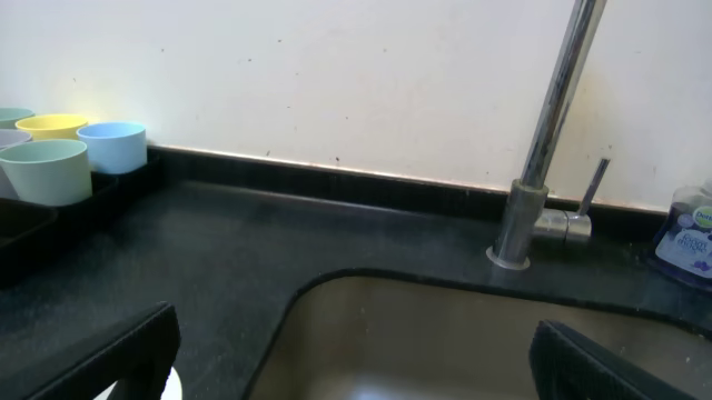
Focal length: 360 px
(1) Moving leftward in the image from the soap bottle located at (681,256), is the gripper heading away from or toward the faucet located at (530,221)?
Options: away from | toward
Solution: toward
(2) If x-coordinates increased from the right edge toward the left edge, would the faucet located at (530,221) have a lower x-coordinate than the soap bottle located at (681,256)?
Options: yes | no
Solution: no
